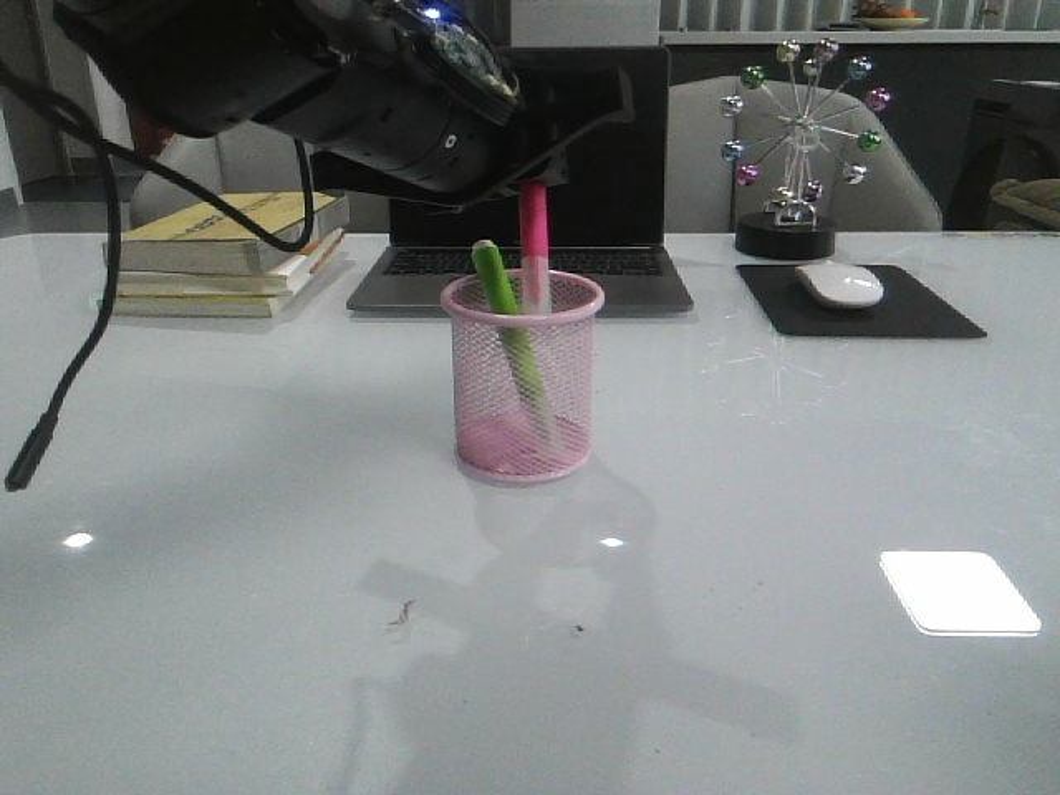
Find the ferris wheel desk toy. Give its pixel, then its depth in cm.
(775, 161), 112.0 cm
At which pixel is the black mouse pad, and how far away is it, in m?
(792, 300), 0.738 m
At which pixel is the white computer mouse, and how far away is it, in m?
(838, 285), 0.706 m
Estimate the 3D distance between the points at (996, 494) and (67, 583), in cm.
47.4
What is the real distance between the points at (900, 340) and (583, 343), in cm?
34.2
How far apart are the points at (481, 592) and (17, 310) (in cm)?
60.4
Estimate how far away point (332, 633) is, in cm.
34.7
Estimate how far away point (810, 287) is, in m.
0.716
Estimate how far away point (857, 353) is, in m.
0.635
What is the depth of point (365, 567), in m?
0.390
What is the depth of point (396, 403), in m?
0.558
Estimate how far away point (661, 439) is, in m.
0.506
